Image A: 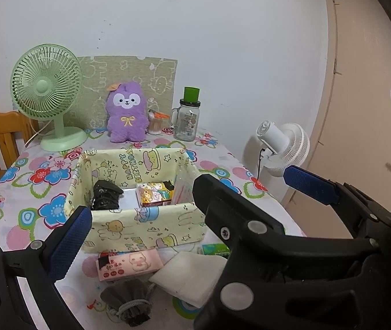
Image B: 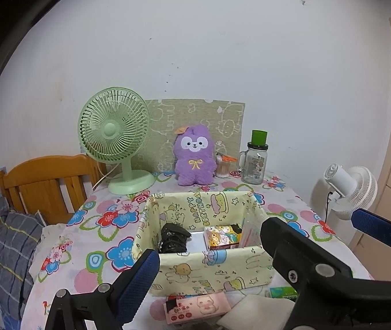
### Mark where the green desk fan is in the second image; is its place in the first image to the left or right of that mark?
left

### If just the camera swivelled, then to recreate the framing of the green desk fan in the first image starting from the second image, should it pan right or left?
right

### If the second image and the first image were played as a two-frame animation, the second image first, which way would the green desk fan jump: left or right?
left

